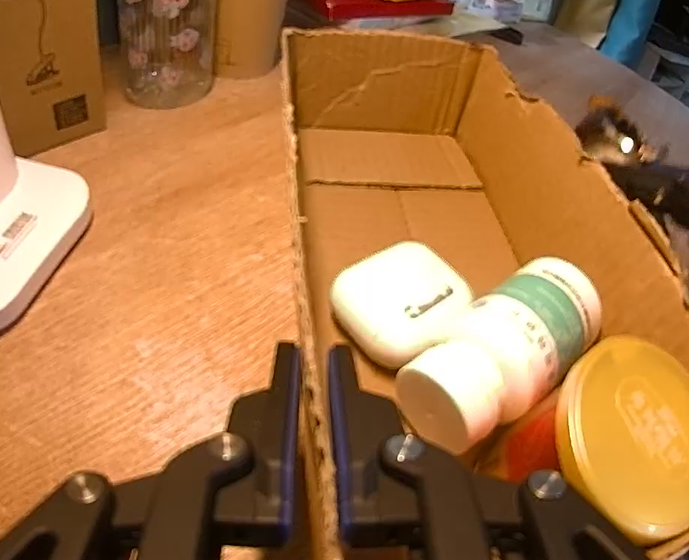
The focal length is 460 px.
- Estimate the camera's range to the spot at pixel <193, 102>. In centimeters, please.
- 27.7 centimeters
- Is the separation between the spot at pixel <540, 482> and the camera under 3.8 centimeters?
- no
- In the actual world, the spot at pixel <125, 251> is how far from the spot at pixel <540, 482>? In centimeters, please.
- 18.3 centimeters
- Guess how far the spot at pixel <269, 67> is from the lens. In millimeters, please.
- 318 millimeters
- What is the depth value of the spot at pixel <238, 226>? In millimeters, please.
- 210 millimeters
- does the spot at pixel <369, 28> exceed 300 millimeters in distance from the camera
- yes
